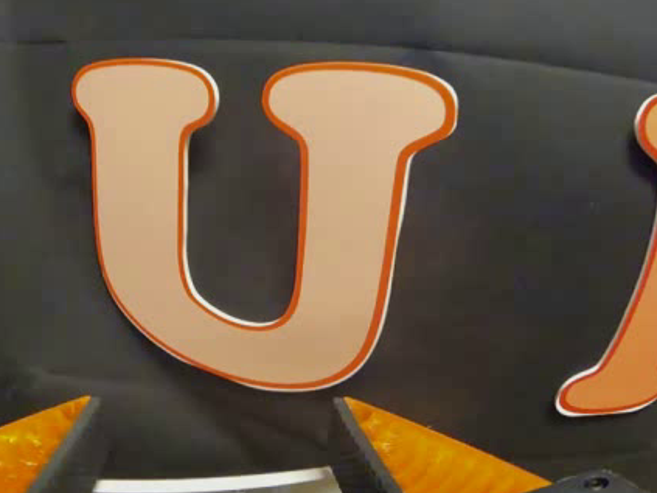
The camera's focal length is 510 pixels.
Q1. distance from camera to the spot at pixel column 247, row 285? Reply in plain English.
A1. 0.426 meters.

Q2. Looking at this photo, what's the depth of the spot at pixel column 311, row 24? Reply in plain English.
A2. It's about 0.382 meters away.

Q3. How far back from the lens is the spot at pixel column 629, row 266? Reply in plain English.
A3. The camera is 0.375 meters from the spot at pixel column 629, row 266.

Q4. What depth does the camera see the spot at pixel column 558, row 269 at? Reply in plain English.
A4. Roughly 0.383 meters from the viewpoint.

